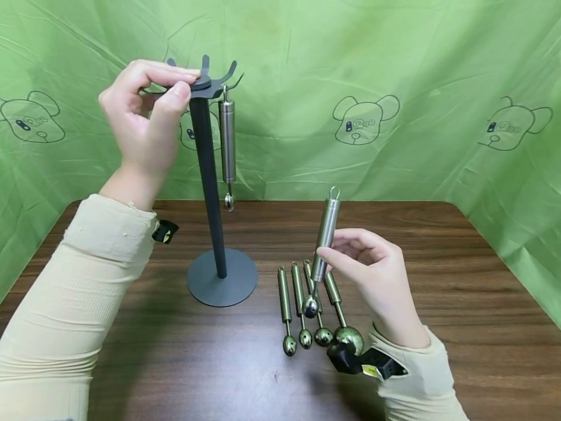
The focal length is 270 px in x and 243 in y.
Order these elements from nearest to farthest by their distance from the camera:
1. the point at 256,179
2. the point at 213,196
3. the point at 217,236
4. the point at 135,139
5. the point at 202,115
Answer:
1. the point at 135,139
2. the point at 202,115
3. the point at 213,196
4. the point at 217,236
5. the point at 256,179

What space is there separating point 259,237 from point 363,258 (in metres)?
0.316

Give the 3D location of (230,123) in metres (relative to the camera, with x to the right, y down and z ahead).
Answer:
(-0.049, -0.094, 0.260)

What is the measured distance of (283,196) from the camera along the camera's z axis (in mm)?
708

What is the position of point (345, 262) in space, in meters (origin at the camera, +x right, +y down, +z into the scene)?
(0.063, 0.058, 0.282)

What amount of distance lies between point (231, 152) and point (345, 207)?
1.583ft

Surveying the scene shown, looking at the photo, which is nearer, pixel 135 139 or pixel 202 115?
pixel 135 139

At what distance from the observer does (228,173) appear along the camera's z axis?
1.007 feet

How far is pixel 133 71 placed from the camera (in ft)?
0.656

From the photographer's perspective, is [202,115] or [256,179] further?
[256,179]

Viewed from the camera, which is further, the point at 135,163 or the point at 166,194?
the point at 166,194

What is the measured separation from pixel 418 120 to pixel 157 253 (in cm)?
60.0

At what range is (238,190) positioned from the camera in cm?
68.9

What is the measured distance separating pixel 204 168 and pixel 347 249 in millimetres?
199

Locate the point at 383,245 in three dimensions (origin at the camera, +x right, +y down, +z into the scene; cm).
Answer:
(10.6, 4.0, 30.0)

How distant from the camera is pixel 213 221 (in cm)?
38.9

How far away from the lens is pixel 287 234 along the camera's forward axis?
63.3 cm

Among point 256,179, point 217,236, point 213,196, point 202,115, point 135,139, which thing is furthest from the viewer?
point 256,179

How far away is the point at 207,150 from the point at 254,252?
34.4 cm

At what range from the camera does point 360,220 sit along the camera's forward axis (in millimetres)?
690

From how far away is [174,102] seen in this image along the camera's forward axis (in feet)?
0.610

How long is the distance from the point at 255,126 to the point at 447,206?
561 millimetres

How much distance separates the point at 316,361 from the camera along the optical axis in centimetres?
44.7
